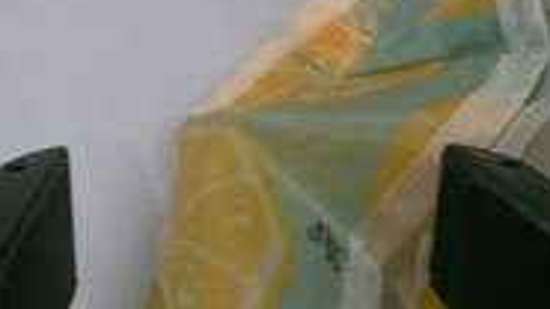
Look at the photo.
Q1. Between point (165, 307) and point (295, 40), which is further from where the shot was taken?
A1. Point (295, 40) is deeper.

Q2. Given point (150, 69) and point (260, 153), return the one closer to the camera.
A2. Point (260, 153) is closer to the camera.

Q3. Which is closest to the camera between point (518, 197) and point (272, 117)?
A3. It's point (518, 197).

